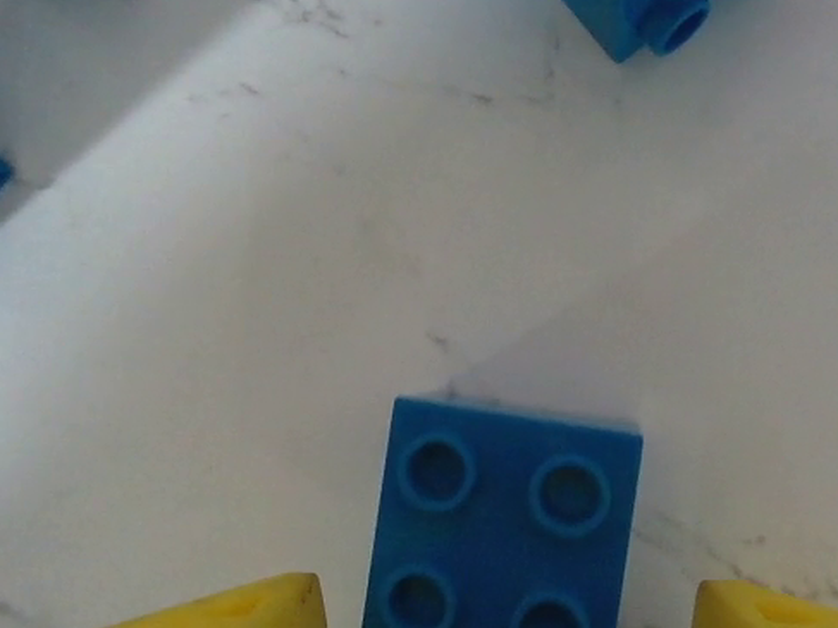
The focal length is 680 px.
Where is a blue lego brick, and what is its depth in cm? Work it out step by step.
Pixel: (503, 522)
Endpoints: (371, 575), (616, 610)
Apparent size = √((616 - 371)² + (610 - 575)²) = 247 px
Real size ≈ 3.0 cm
Distance = focal length × real size / apparent size = 680 × 3.0 / 247 = 8.3 cm
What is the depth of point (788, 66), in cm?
9.7
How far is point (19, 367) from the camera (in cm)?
11.6
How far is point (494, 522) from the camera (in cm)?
8.0
